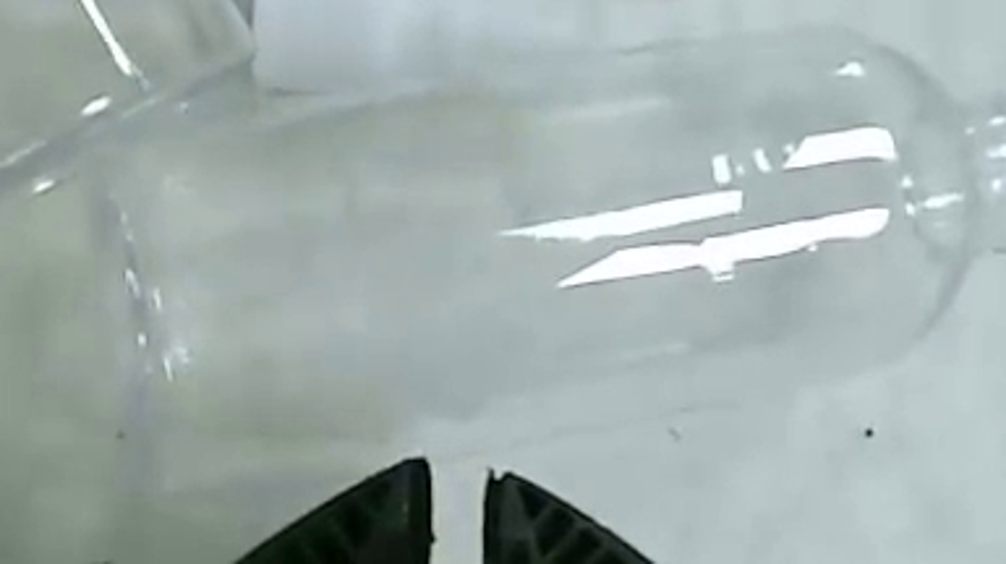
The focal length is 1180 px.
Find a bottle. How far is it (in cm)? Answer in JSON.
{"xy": [325, 246], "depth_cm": 16.0}
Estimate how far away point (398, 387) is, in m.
0.161
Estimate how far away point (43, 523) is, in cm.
15.0
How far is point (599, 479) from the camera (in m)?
0.166
